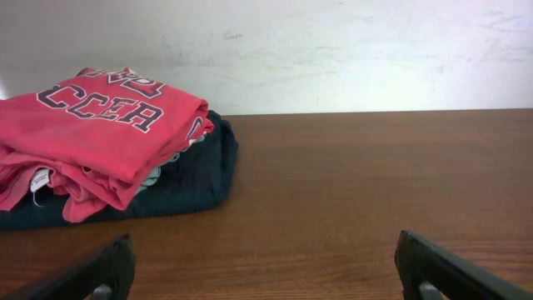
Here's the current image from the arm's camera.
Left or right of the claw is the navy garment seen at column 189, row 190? left
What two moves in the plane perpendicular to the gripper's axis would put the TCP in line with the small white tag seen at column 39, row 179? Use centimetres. left 23.0 cm; down 7.2 cm
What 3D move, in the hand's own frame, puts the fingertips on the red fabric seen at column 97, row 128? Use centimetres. left 18.5 cm; down 3.4 cm; forward 20.0 cm
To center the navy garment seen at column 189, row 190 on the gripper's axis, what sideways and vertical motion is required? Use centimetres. left 9.8 cm; down 12.1 cm
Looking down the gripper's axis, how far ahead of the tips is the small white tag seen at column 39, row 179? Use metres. approx. 0.158 m
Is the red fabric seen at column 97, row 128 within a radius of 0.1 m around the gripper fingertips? no
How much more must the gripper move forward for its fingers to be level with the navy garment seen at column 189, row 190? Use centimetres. approx. 21.1 cm
